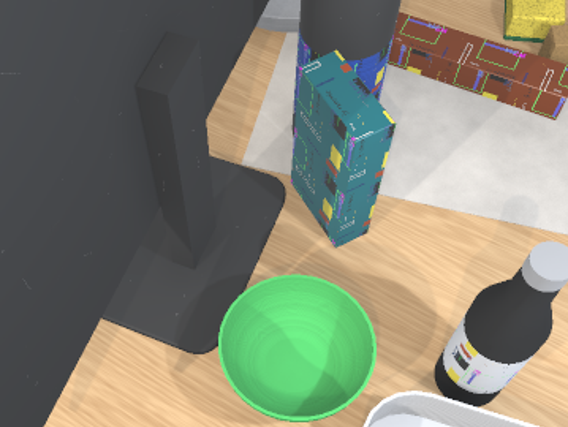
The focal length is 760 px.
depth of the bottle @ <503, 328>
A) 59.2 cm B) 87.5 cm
A)
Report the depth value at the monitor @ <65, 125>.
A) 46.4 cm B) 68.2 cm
A)
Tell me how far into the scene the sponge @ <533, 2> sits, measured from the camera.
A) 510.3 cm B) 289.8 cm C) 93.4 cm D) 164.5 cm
C)
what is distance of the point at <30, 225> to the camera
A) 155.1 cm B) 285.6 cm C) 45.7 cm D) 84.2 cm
C)
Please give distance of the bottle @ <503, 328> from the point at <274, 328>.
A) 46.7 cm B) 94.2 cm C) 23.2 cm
C)
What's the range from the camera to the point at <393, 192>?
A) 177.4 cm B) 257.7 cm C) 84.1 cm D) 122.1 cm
C)
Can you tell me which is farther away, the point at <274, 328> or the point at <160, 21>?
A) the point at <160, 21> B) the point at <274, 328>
B)
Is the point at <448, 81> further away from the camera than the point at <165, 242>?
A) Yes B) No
A)
